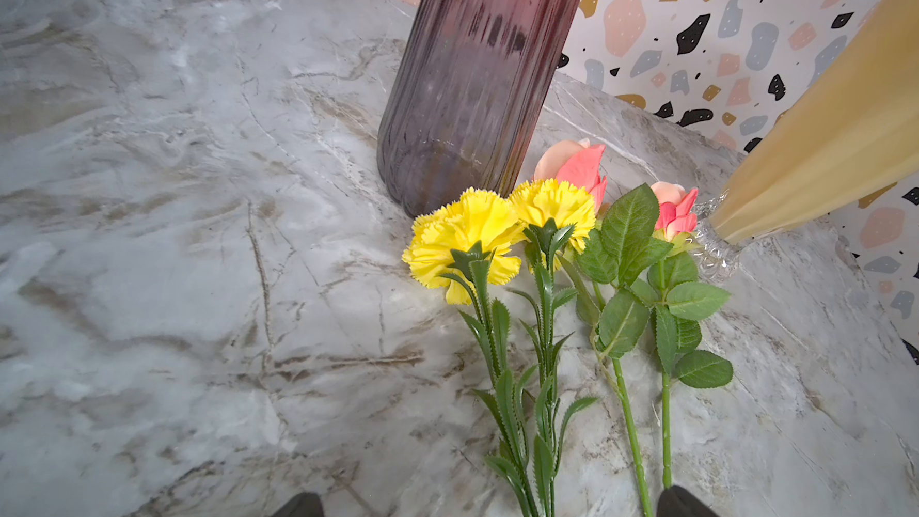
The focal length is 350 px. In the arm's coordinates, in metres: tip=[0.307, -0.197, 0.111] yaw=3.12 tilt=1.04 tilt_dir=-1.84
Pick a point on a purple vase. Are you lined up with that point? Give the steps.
Purple vase: at (487, 37)
Where the gripper would land if lowered straight down: (413, 514)
Gap right in the picture ≈ -0.008 m, after correcting for the viewing angle (in raw pixels, the point is right of the landing spot)
Gap up in the picture ≈ 0.193 m
Picture right, in the arm's axes = (cos(yaw), sin(yaw)) = (cos(3.12), sin(3.12)) = (-1.000, 0.022)
Picture up, in the arm's axes = (-sin(yaw), cos(yaw)) = (-0.022, -1.000)
Move = gap right * picture right + gap up * picture up = -0.008 * (-1.000, 0.022) + 0.193 * (-0.022, -1.000) = (0.004, -0.193) m
New position = tip + move = (0.307, -0.197) + (0.004, -0.193) = (0.311, -0.390) m
Distance to move = sqrt(0.004^2 + (-0.193)^2) = 0.193 m
Lined up (within 0.02 m)? 0.193 >= 0.02, so no
